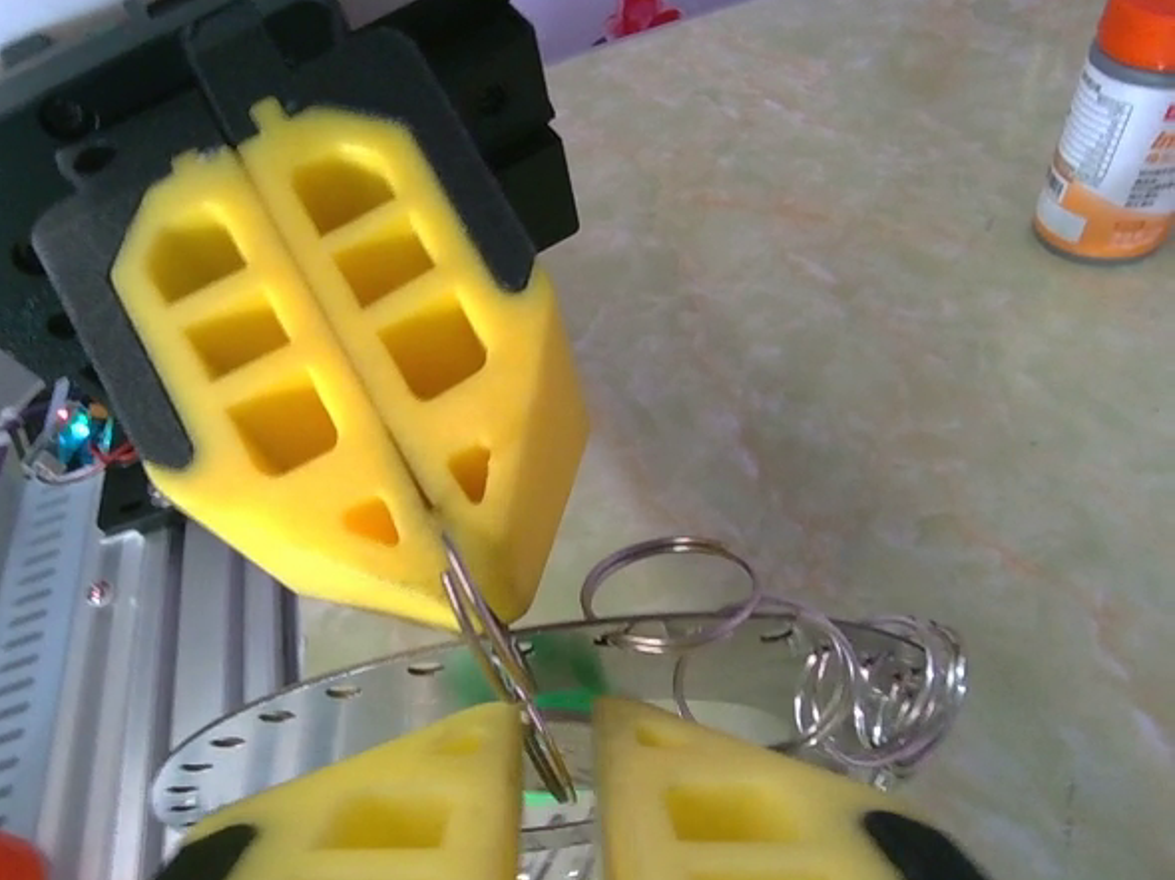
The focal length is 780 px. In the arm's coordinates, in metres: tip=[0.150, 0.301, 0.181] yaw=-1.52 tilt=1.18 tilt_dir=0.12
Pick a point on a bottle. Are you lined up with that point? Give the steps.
Bottle: pixel (1106, 202)
Going straight down, the gripper lands: below the picture
Offset right in the picture ≈ 0.218 m
Offset up in the picture ≈ 0.249 m
Picture right, in the arm's axes = (cos(yaw), sin(yaw)) = (cos(-1.52), sin(-1.52)) = (0.051, -0.999)
Picture up, in the arm's axes = (-sin(yaw), cos(yaw)) = (0.999, 0.051)
Move = offset right × picture right + offset up × picture up = 0.218 × (0.051, -0.999) + 0.249 × (0.999, 0.051) = (0.260, -0.205) m
Goal = tip + move = (0.150, 0.301) + (0.260, -0.205) = (0.410, 0.096) m
Length of the move = √(0.260² + (-0.205)²) = 0.331 m
Lined up (within 0.02 m)? 0.331 ≥ 0.02, so no
